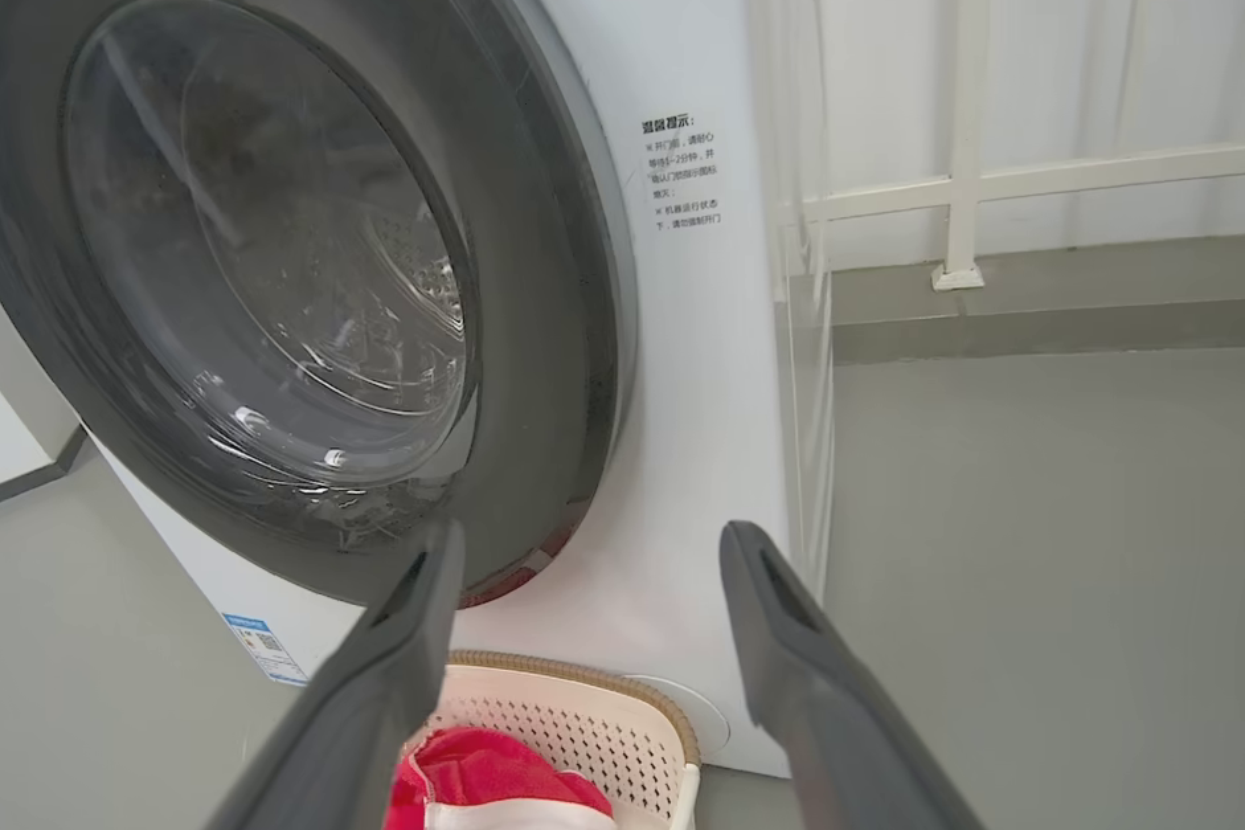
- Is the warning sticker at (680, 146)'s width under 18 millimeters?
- No
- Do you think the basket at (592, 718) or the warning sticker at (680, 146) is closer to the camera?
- The warning sticker
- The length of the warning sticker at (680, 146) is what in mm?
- Approx. 48 millimeters
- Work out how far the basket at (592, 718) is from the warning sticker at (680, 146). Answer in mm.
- Approx. 407 millimeters
